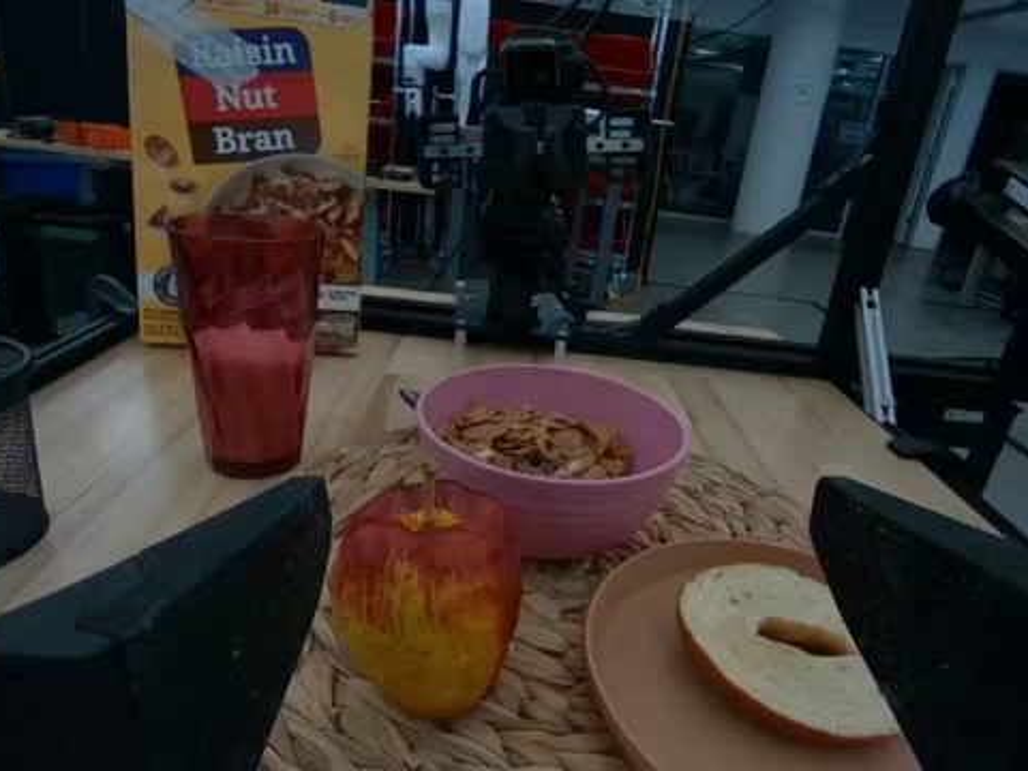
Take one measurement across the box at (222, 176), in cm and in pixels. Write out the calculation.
Actual size ≈ 19.6 cm
Edges: (133, 176), (363, 176)
Size in pixels = 363 - 133 = 230 px
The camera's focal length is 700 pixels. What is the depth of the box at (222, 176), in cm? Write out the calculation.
Depth = focal length * actual size / size in pixels = 700 * 19.6 / 230 = 59.7 cm
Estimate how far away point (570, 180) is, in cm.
52.8
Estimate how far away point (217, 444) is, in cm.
44.7
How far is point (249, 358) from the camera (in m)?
0.418
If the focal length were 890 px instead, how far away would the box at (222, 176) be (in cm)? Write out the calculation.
Depth = focal length * actual size / size in pixels = 890 * 19.6 / 230 = 75.8 cm
